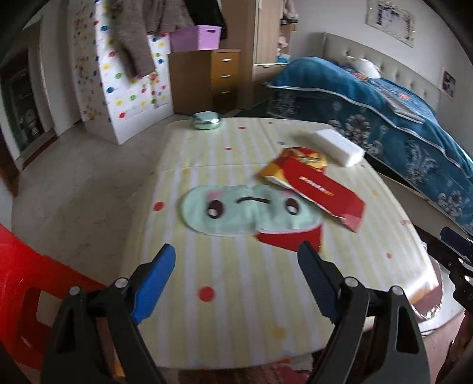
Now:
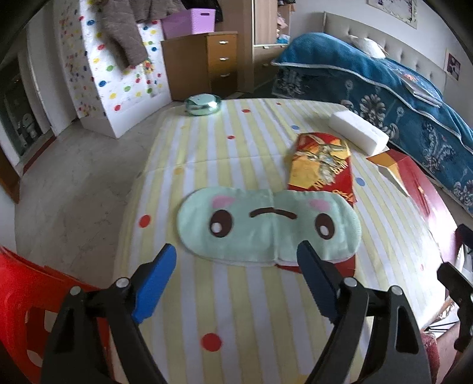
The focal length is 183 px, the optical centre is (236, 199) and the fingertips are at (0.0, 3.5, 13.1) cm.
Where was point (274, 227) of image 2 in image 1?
[255, 209]
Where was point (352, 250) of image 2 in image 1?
[315, 223]
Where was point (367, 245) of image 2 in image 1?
[334, 231]
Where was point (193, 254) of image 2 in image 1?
[195, 231]
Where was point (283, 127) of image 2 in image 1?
[271, 142]
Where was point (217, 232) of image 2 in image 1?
[213, 215]
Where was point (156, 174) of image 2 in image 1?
[167, 173]
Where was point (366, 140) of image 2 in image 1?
[341, 153]
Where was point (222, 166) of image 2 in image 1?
[220, 170]
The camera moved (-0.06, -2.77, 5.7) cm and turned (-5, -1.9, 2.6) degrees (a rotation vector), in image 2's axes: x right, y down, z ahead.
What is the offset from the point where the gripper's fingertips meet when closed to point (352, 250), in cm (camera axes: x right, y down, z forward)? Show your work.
In image 1: (315, 223)
Lens distortion: too large to triangulate
Depth ≈ 13.7 cm
Right of the camera ≈ 10.7 cm
Down from the camera ≈ 4.7 cm
From the fingertips = (right, down, depth) − fingertips = (10.7, 4.7, 13.7) − (0.0, 3.5, 13.1) = (10.7, 1.2, 0.6) cm
Between the fingers? no
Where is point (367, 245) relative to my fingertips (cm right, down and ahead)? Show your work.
In image 1: (334, 231)
Lens distortion: too large to triangulate
Depth ≈ 14.0 cm
Right of the camera ≈ 12.9 cm
Down from the camera ≈ 4.4 cm
From the fingertips = (right, down, depth) − fingertips = (12.9, 4.4, 14.0) − (0.0, 3.5, 13.1) = (12.9, 0.9, 0.9) cm
Between the fingers? no
